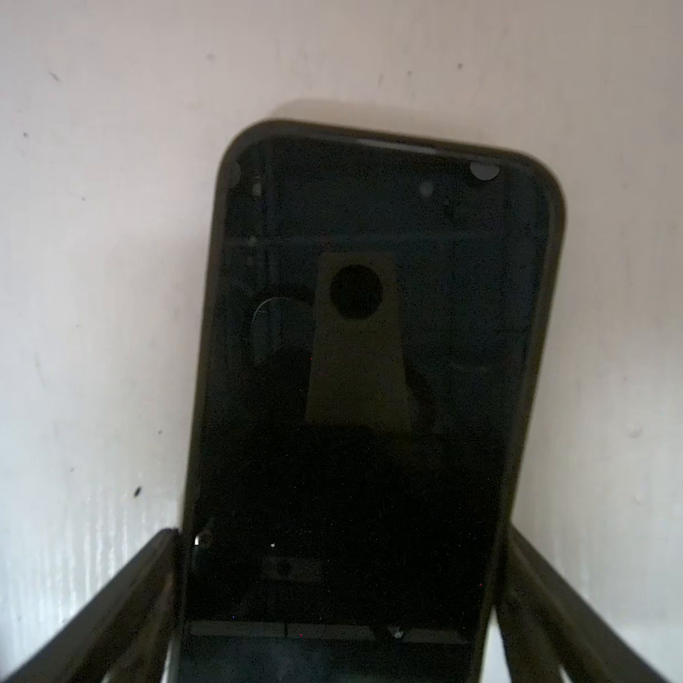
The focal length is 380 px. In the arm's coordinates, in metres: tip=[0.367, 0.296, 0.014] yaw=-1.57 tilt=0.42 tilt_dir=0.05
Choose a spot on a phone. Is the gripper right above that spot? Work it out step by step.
Phone: at (307, 494)
Where the gripper would land: (330, 551)
Error right in the image: about -0.005 m
Error up in the image: about 0.016 m
Image right, in the arm's axes = (cos(yaw), sin(yaw)) = (cos(-1.57), sin(-1.57)) = (0.001, -1.000)
Image up, in the arm's axes = (-sin(yaw), cos(yaw)) = (1.000, 0.001)
Move = error right * image right + error up * image up = -0.005 * (0.001, -1.000) + 0.016 * (1.000, 0.001) = (0.016, 0.005) m
Target = tip + move = (0.367, 0.296) + (0.016, 0.005) = (0.383, 0.301) m
Distance to move = sqrt(0.016^2 + 0.005^2) = 0.017 m
Lined up (within 0.02 m)? 0.017 < 0.02, so yes
